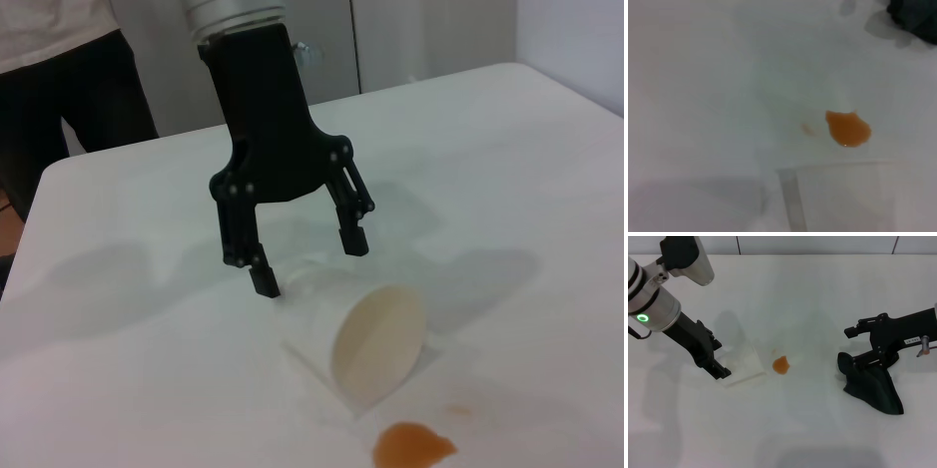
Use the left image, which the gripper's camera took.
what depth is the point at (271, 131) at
13.6 inches

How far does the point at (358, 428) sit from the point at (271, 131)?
7.1 inches

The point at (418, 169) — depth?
24.0 inches

